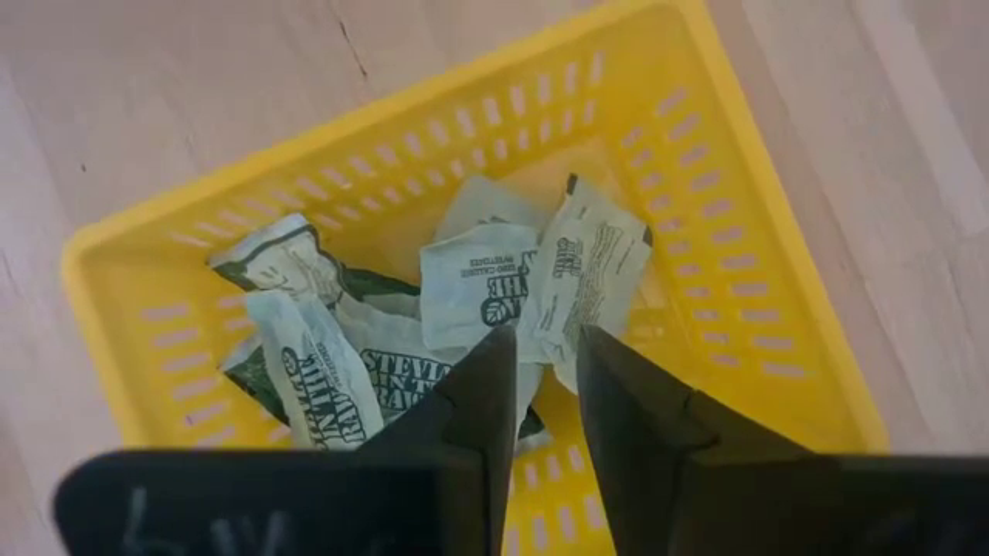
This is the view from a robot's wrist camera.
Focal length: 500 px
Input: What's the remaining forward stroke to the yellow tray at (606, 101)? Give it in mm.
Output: That'd be 49 millimetres.
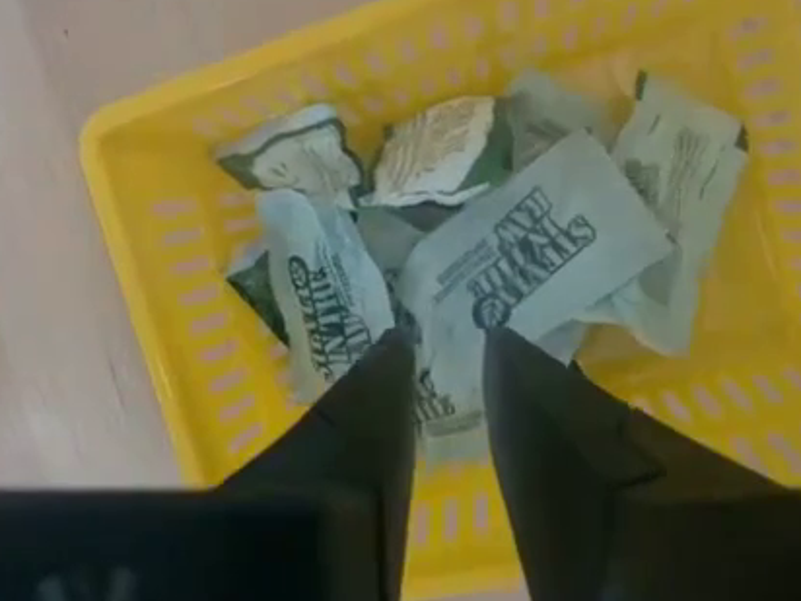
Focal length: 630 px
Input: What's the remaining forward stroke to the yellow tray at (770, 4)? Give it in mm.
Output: That'd be 44 millimetres.
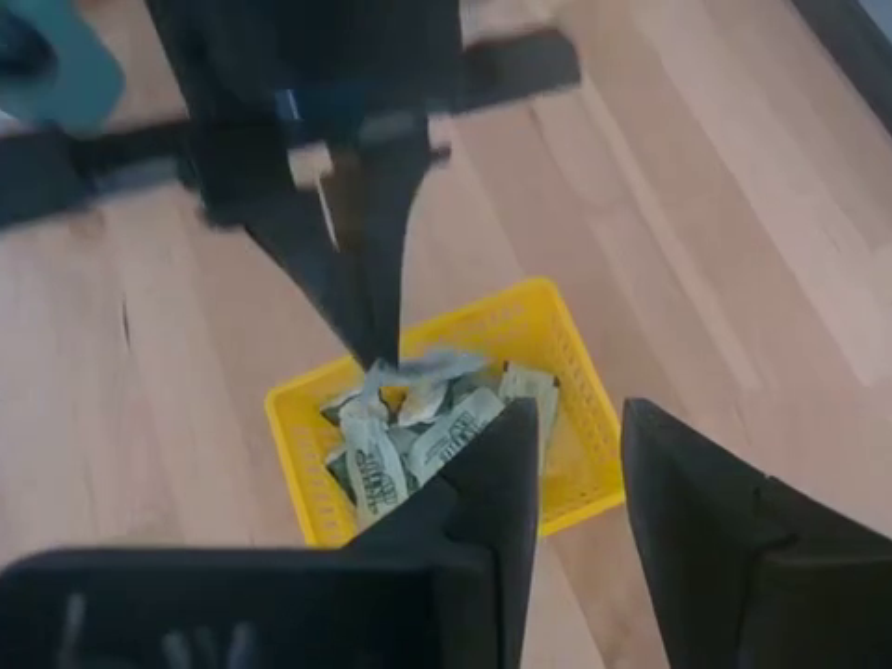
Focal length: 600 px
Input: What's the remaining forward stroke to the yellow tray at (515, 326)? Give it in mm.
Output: That'd be 208 millimetres.
